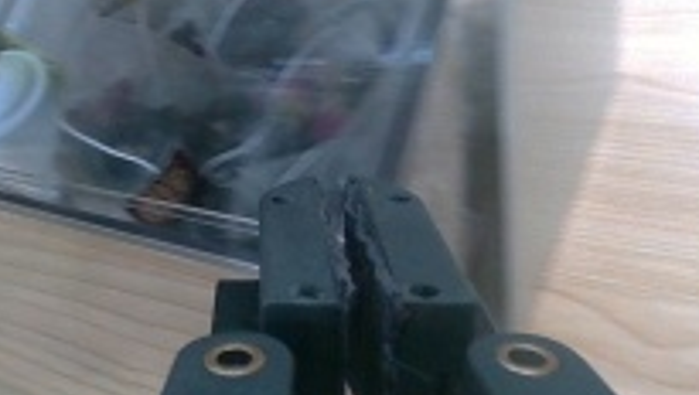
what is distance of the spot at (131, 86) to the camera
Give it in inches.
7.3
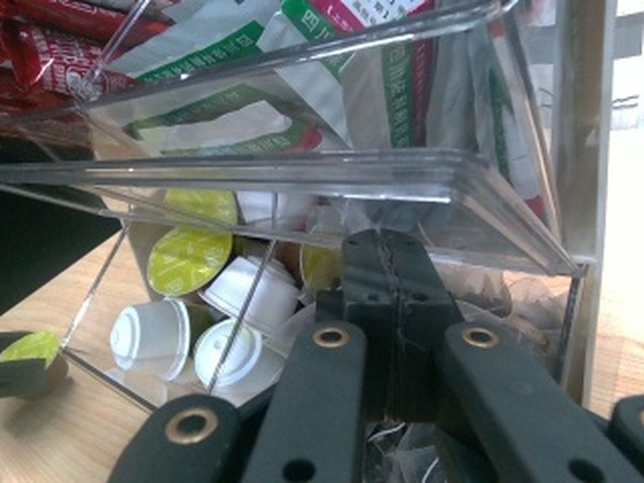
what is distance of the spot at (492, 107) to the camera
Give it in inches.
3.9
